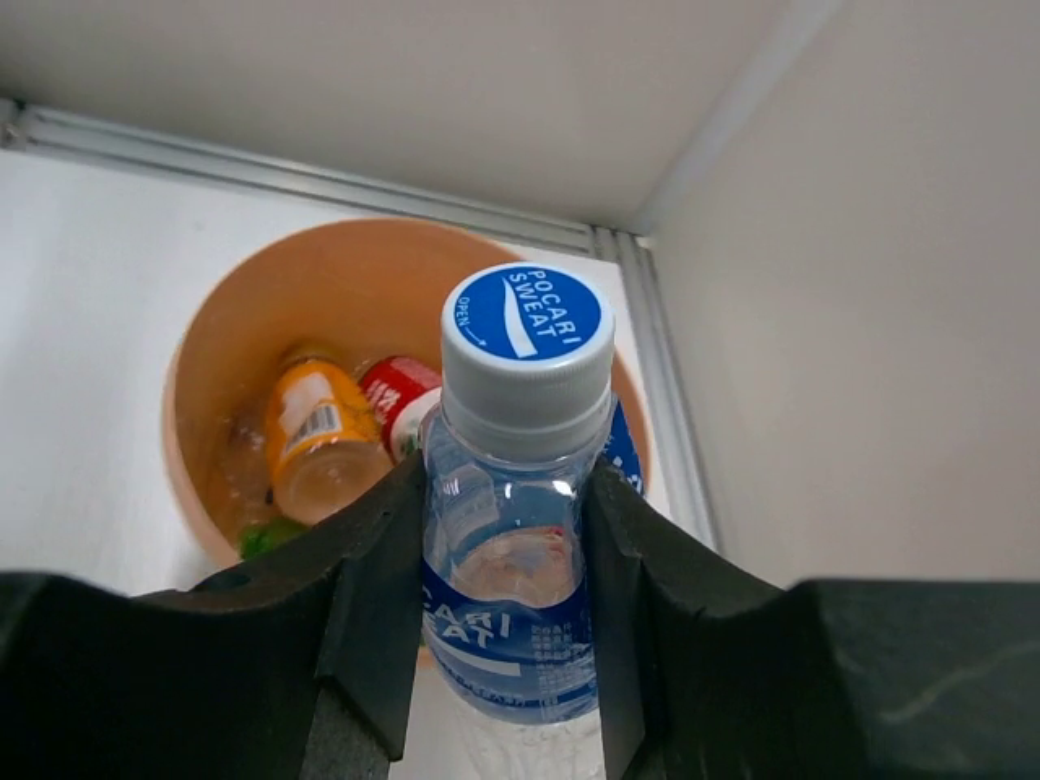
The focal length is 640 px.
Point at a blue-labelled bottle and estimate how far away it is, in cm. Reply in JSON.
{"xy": [514, 437], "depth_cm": 11.4}
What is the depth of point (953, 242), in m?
0.45
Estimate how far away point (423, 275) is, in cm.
37.9
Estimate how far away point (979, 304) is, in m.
0.43
